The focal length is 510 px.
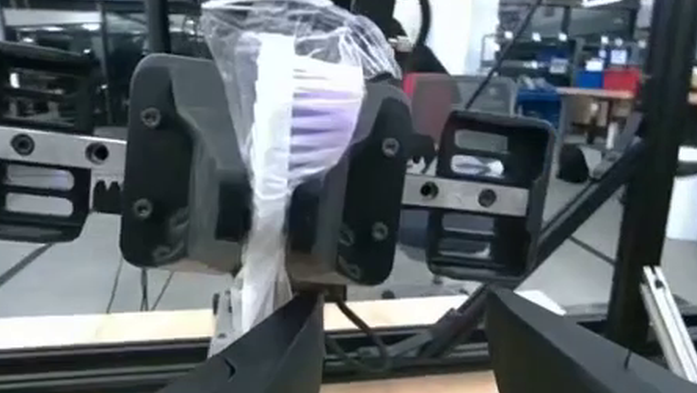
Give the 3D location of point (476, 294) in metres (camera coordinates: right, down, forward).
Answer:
(0.128, 0.099, 0.505)

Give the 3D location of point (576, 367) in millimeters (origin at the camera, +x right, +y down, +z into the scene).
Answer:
(32, 24, 69)

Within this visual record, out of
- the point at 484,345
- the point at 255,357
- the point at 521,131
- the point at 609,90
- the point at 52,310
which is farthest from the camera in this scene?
the point at 609,90

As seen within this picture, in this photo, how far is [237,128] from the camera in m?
0.084

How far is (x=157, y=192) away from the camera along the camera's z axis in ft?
0.463

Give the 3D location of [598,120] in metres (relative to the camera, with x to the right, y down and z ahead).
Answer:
(2.762, -0.836, 5.591)

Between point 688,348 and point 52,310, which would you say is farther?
point 52,310

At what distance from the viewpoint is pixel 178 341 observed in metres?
0.520

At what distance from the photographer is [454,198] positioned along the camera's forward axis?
0.174 m

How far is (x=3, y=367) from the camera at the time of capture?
47.5cm

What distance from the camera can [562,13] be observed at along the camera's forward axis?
5620mm

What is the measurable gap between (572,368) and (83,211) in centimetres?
14.8

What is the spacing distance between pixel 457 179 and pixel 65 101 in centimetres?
12.9

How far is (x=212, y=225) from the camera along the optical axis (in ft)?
0.308

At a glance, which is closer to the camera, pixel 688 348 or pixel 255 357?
pixel 255 357

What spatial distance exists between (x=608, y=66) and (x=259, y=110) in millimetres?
6242

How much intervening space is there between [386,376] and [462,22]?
5.153 meters

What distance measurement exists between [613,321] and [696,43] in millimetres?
287

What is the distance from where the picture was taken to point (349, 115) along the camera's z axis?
0.274 ft

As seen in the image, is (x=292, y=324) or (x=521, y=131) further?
(x=521, y=131)

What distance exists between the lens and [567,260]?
3206 mm

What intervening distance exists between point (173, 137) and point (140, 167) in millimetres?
12

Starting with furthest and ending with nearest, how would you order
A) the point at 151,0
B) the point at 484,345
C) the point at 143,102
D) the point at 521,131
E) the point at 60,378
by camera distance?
the point at 151,0, the point at 484,345, the point at 60,378, the point at 521,131, the point at 143,102
